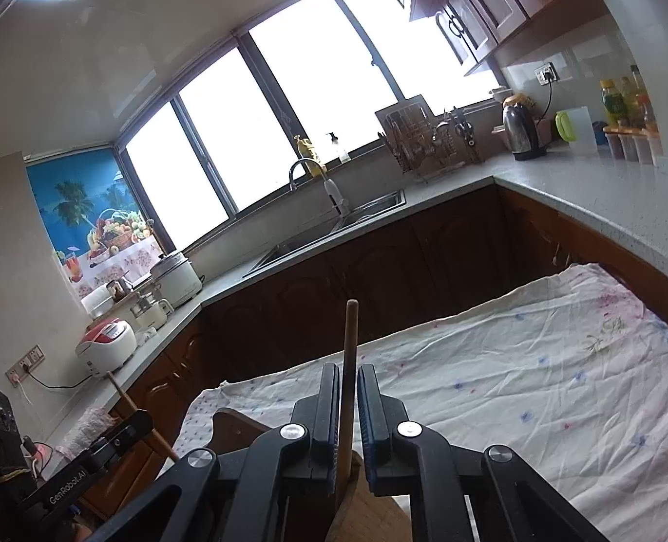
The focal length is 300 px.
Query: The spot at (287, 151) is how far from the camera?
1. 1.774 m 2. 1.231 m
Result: 1. 1.774 m
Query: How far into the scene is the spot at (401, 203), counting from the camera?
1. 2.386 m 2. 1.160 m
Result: 2. 1.160 m
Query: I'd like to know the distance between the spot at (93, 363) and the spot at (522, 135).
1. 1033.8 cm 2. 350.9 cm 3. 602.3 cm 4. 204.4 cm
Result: 4. 204.4 cm
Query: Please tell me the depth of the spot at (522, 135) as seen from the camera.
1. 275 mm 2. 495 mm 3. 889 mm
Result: 3. 889 mm
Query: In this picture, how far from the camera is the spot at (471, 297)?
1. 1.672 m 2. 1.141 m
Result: 2. 1.141 m
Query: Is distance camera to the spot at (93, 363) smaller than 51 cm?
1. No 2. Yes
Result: 1. No
